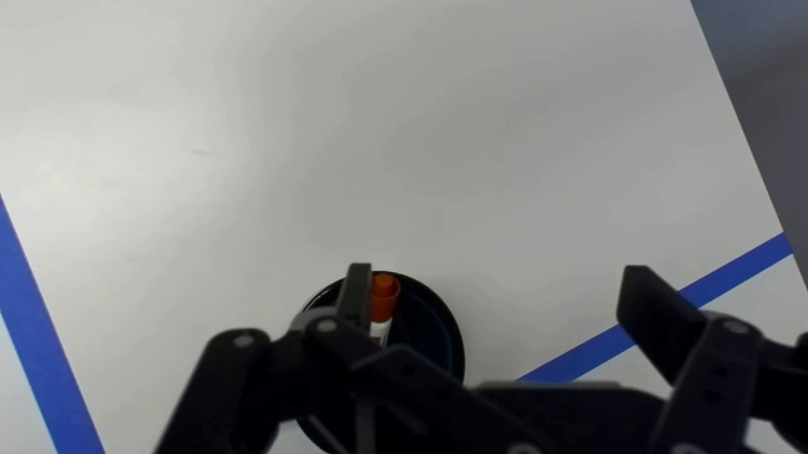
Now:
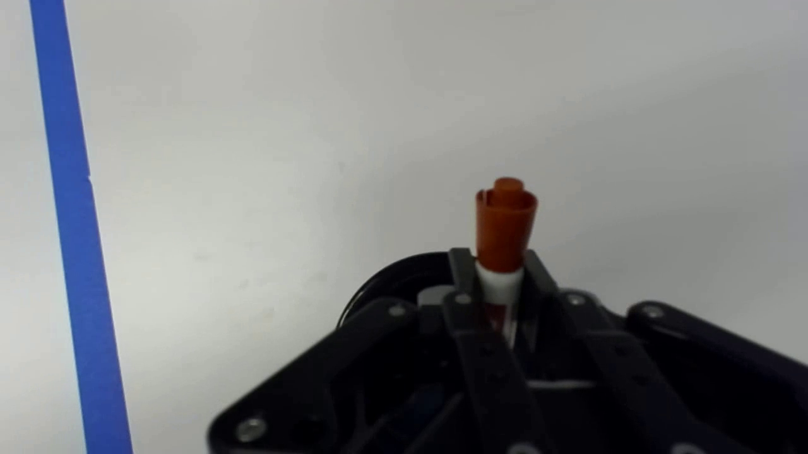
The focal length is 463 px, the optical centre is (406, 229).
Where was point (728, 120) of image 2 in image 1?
[604, 111]
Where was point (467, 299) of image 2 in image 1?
on the gripper
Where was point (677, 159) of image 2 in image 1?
[561, 147]
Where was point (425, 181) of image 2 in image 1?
[348, 173]
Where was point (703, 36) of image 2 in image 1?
[593, 27]
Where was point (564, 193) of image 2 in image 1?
[469, 182]
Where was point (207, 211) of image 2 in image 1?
[133, 211]
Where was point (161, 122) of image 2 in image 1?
[64, 114]
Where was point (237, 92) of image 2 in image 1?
[146, 79]
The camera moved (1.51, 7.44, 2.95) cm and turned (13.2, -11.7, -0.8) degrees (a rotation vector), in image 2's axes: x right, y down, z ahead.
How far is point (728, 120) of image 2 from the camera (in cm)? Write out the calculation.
Same point in image 1: (604, 111)
Lens distortion: small
With the camera's turn undone = (604, 111) rotated by (-13.2, 11.7, 0.8) degrees = (721, 217)
Shift in y = 217 − 120 = 97 px
Pixels from centre = 217 − 229 = -12 px
Depth = (focal length × move down − pixels from centre × move ahead) / shift = (463 × 7.44 − (-12) × 2.95) / 97 = (3444.72 − (-35.4)) / 97 = 3480.12 / 97 = 35.9 cm
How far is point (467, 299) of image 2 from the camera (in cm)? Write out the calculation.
Same point in image 1: it moves with the camera, so can't triangulate
Estimated depth ≈ 12.7 cm
